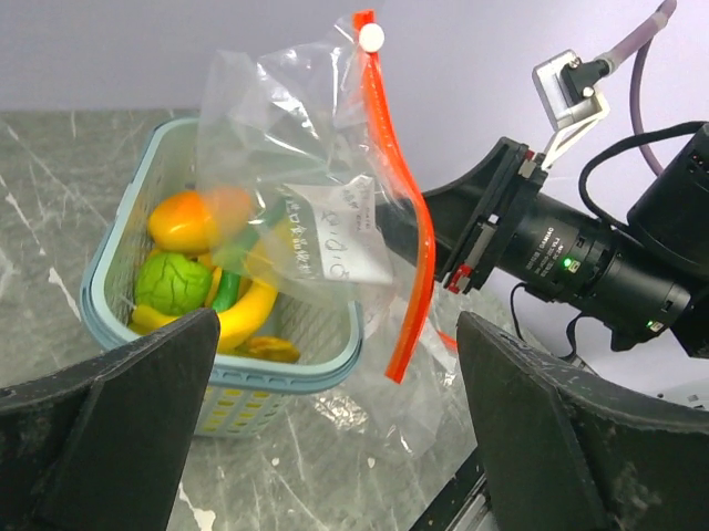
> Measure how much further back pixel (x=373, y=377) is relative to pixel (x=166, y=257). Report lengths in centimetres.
13 centimeters
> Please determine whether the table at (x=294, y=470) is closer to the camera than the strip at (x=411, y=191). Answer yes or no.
no
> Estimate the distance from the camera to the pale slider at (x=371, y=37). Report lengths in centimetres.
25 centimeters
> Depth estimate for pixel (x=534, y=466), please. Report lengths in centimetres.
9 centimeters
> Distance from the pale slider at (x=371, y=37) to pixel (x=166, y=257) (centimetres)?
27 centimeters
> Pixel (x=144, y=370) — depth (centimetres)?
10 centimeters
